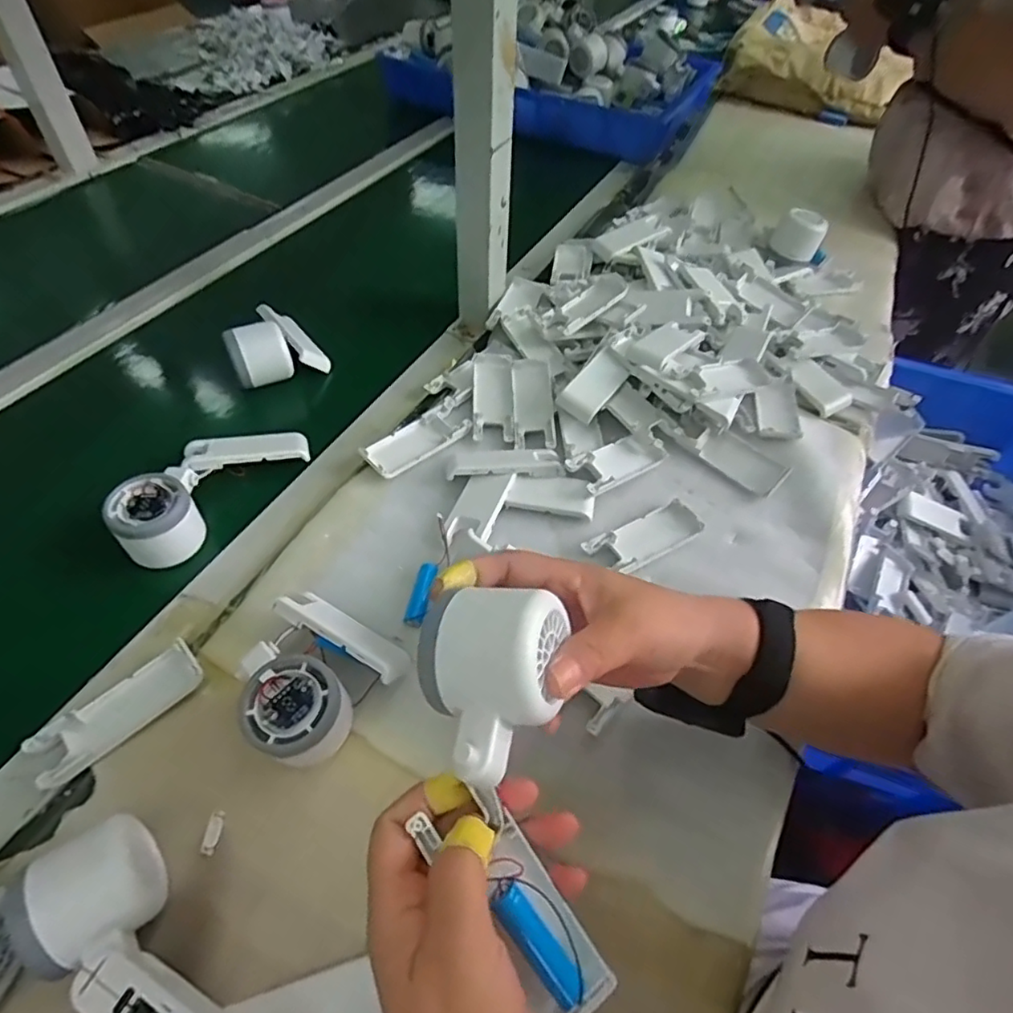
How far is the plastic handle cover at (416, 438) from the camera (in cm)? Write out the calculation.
Opposite edges: (365, 461), (471, 393)
True span ≈ 12.1 cm
Span in pixels = √((471 − 365)² + (461 − 393)²) = 126 px
Focal length ≈ 600 px
Depth = focal length × true span / span in pixels = 600 × 12.1 / 126 = 57.6 cm
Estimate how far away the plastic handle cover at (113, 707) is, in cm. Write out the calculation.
Opposite edges: (35, 778), (200, 664)
True span ≈ 13.4 cm
Span in pixels = √((200 − 35)² + (778 − 664)²) = 201 px
Depth = focal length × true span / span in pixels = 600 × 13.4 / 201 = 40.0 cm
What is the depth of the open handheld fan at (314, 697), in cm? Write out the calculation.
Opposite edges: (352, 617), (267, 755)
True span ≈ 11.0 cm
Span in pixels = √((352 − 267)² + (755 − 617)²) = 162 px
Depth = focal length × true span / span in pixels = 600 × 11.0 / 162 = 40.7 cm
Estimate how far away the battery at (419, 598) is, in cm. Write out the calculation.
Opposite edges: (431, 562), (411, 626)
True span ≈ 5.3 cm
Span in pixels = √((431 − 411)² + (626 − 562)²) = 67 px
Depth = focal length × true span / span in pixels = 600 × 5.3 / 67 = 47.5 cm
